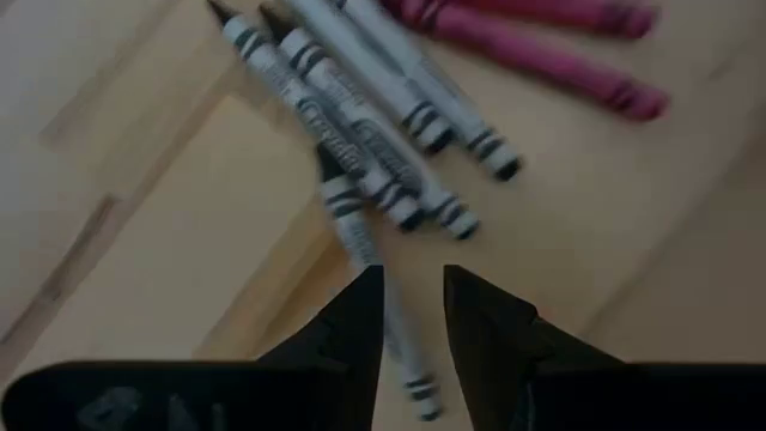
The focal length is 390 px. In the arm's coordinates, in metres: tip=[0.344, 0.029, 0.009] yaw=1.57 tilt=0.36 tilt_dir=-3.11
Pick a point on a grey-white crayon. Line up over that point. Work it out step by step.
Grey-white crayon: at (341, 199)
Going straight down, the gripper lands at: (418, 280)
Gap right in the picture ≈ -0.023 m
Gap up in the picture ≈ 0.025 m
Picture right, in the arm's axes = (cos(yaw), sin(yaw)) = (cos(1.57), sin(1.57)) = (0.001, 1.000)
Picture up, in the arm's axes = (-sin(yaw), cos(yaw)) = (-1.000, 0.001)
Move = gap right * picture right + gap up * picture up = -0.023 * (0.001, 1.000) + 0.025 * (-1.000, 0.001) = (-0.025, -0.023) m
New position = tip + move = (0.344, 0.029) + (-0.025, -0.023) = (0.319, 0.006) m
Length of the move = sqrt((-0.025)^2 + (-0.023)^2) = 0.034 m
Lined up before the move (within 0.02 m)? 0.034 >= 0.02, so no
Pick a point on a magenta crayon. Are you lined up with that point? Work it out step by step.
Magenta crayon: at (450, 22)
Going straight down, the gripper lands at: (418, 280)
Gap right in the picture ≈ 0.009 m
Gap up in the picture ≈ 0.076 m
Picture right, in the arm's axes = (cos(yaw), sin(yaw)) = (cos(1.57), sin(1.57)) = (0.001, 1.000)
Picture up, in the arm's axes = (-sin(yaw), cos(yaw)) = (-1.000, 0.001)
Move = gap right * picture right + gap up * picture up = 0.009 * (0.001, 1.000) + 0.076 * (-1.000, 0.001) = (-0.076, 0.009) m
New position = tip + move = (0.344, 0.029) + (-0.076, 0.009) = (0.268, 0.038) m
Length of the move = sqrt((-0.076)^2 + 0.009^2) = 0.077 m
Lined up (within 0.02 m)? 0.077 >= 0.02, so no
